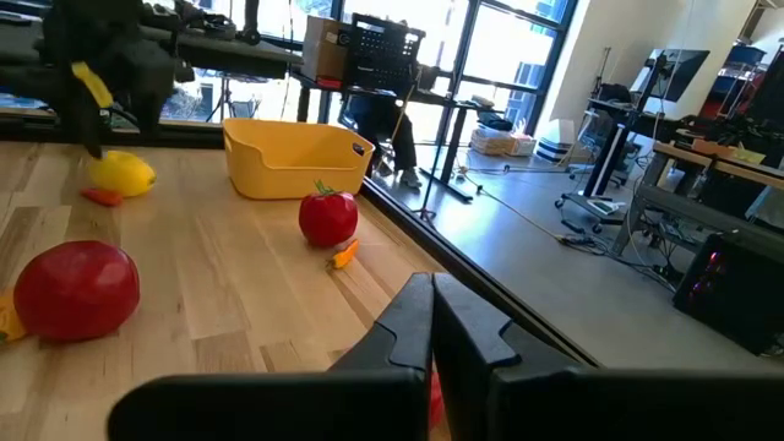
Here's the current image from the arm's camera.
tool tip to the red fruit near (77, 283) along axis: 12 centimeters
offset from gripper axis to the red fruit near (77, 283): 22 centimeters left and 7 centimeters down
